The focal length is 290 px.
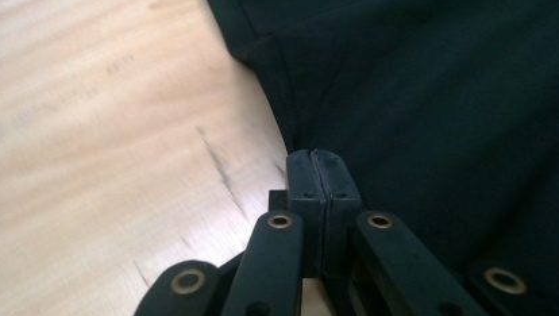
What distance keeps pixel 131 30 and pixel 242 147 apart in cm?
9.2

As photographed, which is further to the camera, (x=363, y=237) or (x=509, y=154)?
(x=509, y=154)

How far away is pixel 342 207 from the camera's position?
3.01 inches

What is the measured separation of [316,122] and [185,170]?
59mm

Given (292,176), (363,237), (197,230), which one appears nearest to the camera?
(363,237)

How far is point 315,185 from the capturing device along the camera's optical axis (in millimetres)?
83

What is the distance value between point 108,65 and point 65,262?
9.3 cm

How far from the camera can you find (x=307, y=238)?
0.079 meters

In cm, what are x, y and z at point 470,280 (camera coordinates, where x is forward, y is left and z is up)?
(5.7, -3.8, -2.4)

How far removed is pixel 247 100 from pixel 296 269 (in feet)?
0.306

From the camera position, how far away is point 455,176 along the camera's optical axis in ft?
0.312

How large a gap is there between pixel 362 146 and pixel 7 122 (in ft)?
0.529

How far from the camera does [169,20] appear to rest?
0.155 metres

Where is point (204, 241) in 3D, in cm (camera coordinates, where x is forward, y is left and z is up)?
(11.4, 2.9, -3.2)

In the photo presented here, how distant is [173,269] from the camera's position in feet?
0.204

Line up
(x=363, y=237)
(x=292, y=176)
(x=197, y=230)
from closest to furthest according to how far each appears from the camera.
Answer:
(x=363, y=237) → (x=292, y=176) → (x=197, y=230)

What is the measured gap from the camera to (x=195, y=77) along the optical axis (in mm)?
141

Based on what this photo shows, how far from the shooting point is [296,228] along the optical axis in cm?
7.0

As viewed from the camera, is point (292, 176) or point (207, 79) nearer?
point (292, 176)

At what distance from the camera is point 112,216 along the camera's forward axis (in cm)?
11.9

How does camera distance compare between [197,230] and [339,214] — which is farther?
[197,230]

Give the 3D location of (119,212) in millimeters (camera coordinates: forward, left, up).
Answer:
(119, 65, -22)
